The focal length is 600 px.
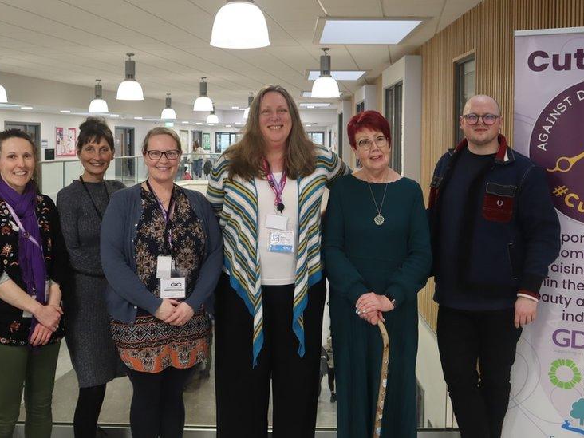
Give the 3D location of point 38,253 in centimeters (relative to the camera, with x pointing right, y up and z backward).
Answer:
(-101, -14, -241)

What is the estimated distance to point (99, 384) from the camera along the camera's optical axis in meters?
2.63

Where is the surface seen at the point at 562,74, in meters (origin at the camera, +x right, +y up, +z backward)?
(1.13, 0.60, -2.51)

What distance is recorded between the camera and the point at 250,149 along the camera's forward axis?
2.47 metres

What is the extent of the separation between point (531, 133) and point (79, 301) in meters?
2.06

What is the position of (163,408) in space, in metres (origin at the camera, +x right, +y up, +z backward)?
(-0.54, -0.79, -2.52)

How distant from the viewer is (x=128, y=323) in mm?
2391

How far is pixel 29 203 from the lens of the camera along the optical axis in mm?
2419

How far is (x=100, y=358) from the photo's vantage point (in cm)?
262

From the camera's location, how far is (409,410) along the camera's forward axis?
2470 millimetres

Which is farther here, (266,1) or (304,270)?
(266,1)

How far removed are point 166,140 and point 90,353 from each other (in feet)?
3.22

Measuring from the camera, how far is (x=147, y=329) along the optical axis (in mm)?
2393

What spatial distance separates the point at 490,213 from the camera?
7.92 ft

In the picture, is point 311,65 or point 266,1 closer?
point 266,1

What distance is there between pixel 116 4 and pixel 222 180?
3480 millimetres

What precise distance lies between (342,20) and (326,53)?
99.8 inches

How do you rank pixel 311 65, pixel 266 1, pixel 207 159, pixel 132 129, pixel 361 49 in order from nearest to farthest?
pixel 266 1 < pixel 207 159 < pixel 361 49 < pixel 311 65 < pixel 132 129

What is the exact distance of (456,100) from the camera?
20.6 ft

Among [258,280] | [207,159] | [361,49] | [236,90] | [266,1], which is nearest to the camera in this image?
[258,280]

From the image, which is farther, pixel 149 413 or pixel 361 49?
pixel 361 49

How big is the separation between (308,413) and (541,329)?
1052mm

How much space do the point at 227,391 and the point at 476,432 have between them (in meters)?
1.07
